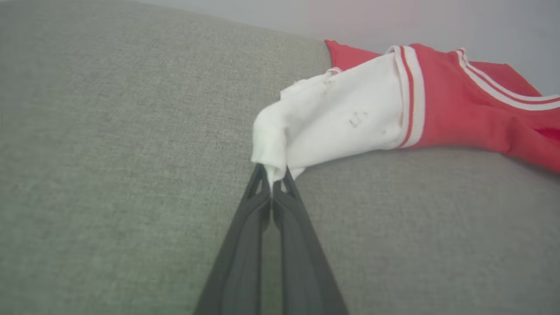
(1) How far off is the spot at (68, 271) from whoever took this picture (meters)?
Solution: 0.084 m.
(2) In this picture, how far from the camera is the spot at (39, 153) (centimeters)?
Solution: 11.0 cm.
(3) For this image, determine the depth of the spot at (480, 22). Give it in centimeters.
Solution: 40.6 cm.
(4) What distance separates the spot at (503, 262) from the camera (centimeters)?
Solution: 12.3 cm.
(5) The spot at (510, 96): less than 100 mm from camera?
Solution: Nope.
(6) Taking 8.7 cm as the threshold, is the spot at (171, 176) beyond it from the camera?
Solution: Yep.
